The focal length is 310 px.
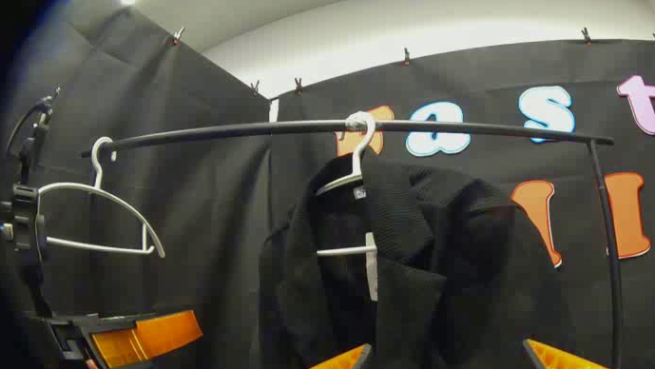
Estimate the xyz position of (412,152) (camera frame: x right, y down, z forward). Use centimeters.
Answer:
(29.0, -12.8, 102.0)

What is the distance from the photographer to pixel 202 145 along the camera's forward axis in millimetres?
1153

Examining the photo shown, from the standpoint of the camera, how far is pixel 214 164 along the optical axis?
117.4cm

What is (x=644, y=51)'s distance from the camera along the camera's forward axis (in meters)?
0.553

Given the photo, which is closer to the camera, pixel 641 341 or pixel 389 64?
pixel 641 341

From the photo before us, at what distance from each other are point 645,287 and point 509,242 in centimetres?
74.4

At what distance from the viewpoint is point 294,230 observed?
39.0cm

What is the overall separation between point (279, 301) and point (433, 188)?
0.261m

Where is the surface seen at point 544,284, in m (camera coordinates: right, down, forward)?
(0.169, 0.094, 0.185)

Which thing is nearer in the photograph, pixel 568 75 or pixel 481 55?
pixel 568 75

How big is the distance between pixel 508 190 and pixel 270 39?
2408mm

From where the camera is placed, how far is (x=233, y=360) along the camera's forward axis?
3.045 ft

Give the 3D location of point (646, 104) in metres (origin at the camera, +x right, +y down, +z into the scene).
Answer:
(0.976, -0.345, 0.533)

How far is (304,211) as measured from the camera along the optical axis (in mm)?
398

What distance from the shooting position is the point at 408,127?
399mm

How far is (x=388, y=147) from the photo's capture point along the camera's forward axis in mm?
1089

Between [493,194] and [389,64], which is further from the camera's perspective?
[389,64]

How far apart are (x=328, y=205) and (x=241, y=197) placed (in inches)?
35.36

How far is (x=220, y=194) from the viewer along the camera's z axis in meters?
1.158

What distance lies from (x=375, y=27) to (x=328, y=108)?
3.378 ft

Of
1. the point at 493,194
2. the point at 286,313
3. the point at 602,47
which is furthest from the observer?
the point at 602,47

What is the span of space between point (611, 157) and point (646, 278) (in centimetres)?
43.5

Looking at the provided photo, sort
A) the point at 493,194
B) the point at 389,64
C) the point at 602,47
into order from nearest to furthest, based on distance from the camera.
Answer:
the point at 493,194, the point at 602,47, the point at 389,64
